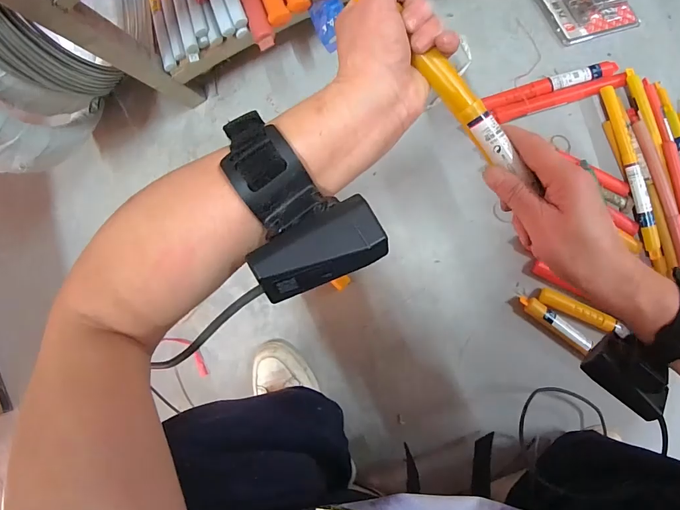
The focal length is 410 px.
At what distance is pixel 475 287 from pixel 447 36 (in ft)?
1.156

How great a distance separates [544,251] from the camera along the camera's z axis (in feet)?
0.722

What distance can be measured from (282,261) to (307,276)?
0.015 m

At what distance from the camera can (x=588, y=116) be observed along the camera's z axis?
45.9cm

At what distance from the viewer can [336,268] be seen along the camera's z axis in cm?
21.0

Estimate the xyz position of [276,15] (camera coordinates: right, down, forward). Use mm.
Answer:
(-87, -275, 414)

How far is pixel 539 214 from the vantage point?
0.713 feet

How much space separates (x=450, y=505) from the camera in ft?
0.787

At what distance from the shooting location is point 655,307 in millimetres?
185

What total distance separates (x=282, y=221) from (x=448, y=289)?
1.130 feet

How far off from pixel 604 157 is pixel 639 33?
0.785 ft

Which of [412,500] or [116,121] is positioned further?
[116,121]

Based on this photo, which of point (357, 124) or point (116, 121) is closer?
point (357, 124)

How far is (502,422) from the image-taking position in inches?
19.39

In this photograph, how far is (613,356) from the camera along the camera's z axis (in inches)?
8.47

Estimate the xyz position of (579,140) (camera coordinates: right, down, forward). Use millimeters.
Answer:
(317, -157, 465)

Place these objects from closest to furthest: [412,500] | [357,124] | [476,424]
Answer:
1. [357,124]
2. [412,500]
3. [476,424]

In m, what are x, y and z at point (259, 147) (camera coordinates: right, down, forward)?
(-0.042, -0.053, 0.198)

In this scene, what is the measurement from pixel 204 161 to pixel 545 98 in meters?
0.446

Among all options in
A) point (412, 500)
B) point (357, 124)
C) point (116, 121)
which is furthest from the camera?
point (116, 121)

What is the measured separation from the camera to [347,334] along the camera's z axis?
53.2 centimetres

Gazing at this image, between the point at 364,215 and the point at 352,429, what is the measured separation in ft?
1.392
